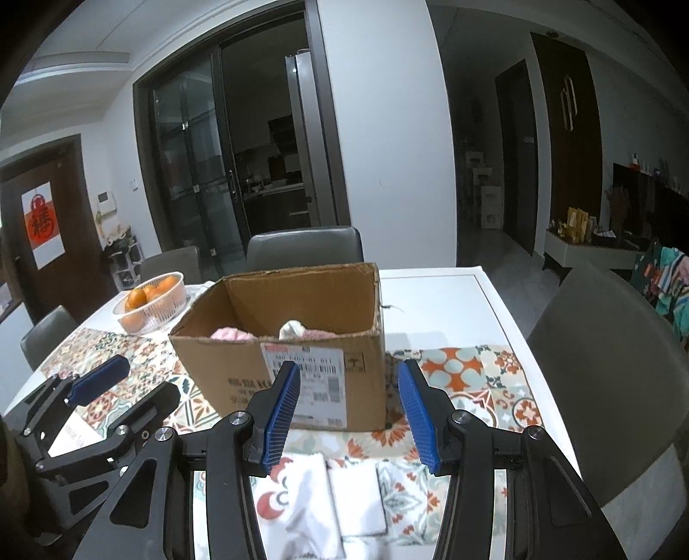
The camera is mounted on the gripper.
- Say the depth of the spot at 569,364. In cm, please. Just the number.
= 30.3
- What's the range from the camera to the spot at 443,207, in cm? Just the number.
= 130.4
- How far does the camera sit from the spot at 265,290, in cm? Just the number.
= 36.4
